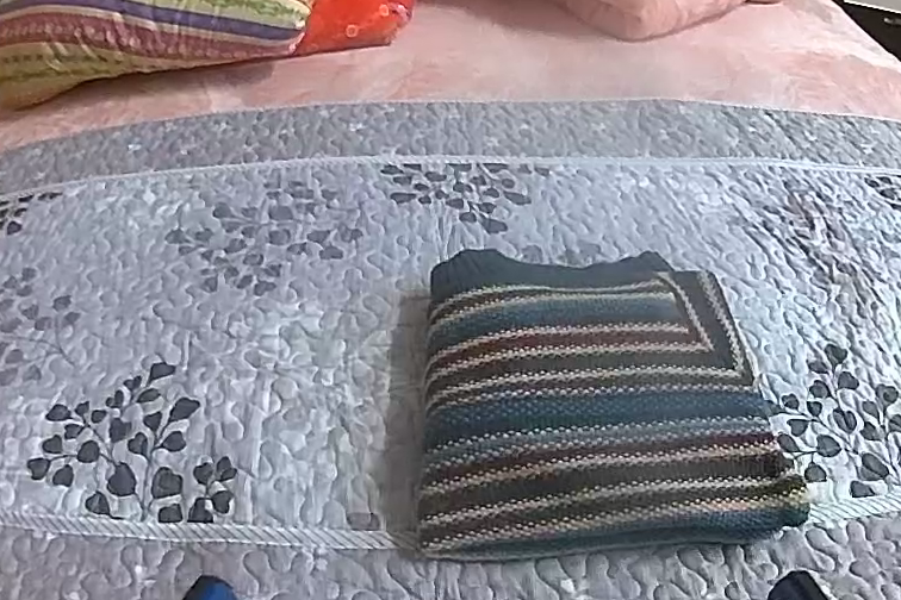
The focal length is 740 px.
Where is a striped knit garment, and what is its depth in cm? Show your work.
Position in the image: (591, 404)
Edge pixels: (424, 406), (762, 396)
Span in pixels = √((762 - 424)² + (406 - 396)²) = 338 px
True span ≈ 24.8 cm
Depth = focal length × true span / span in pixels = 740 × 24.8 / 338 = 54.3 cm
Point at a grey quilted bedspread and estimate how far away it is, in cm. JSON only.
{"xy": [115, 367], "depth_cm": 57.3}
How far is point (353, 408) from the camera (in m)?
0.55
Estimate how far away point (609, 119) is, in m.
0.89
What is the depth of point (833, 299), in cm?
65.4
